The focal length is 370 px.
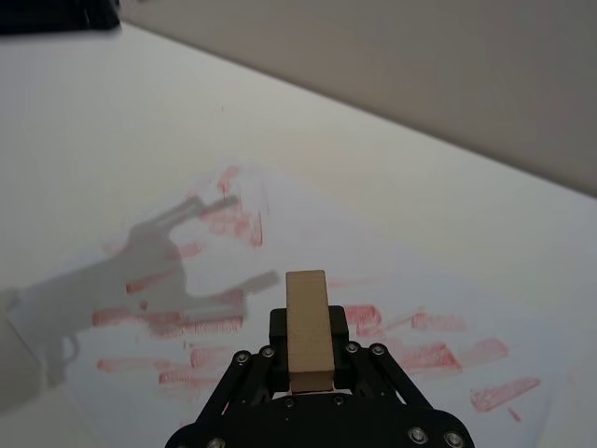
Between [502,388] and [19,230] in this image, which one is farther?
[19,230]

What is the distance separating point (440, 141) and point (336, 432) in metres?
0.308

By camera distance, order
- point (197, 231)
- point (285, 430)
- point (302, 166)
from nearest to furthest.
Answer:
point (285, 430), point (197, 231), point (302, 166)

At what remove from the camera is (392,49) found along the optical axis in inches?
13.40

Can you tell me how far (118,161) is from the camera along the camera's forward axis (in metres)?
0.344

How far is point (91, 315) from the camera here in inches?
9.68

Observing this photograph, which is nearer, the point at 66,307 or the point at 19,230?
the point at 66,307

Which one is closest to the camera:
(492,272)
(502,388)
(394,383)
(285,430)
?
(285,430)

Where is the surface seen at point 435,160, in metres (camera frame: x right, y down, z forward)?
(0.126, -0.058, 0.328)

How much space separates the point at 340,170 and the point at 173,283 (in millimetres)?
164

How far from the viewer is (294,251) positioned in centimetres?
26.6

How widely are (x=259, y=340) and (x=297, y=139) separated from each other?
0.646ft

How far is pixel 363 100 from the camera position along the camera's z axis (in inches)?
15.39

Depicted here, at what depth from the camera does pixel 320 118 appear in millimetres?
371

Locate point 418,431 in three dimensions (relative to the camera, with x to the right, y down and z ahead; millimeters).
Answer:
(33, 56, 99)

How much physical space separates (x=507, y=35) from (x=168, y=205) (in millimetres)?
295

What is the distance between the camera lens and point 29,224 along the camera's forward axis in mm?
304

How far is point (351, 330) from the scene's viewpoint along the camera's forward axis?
0.226 m

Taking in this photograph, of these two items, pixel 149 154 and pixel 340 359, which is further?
pixel 149 154

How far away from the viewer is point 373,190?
0.301 m

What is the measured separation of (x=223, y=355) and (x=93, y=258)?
5.25 inches

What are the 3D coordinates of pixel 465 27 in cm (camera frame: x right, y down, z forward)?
(13.5, -15.6, 28.9)

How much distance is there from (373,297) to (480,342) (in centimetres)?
6.7
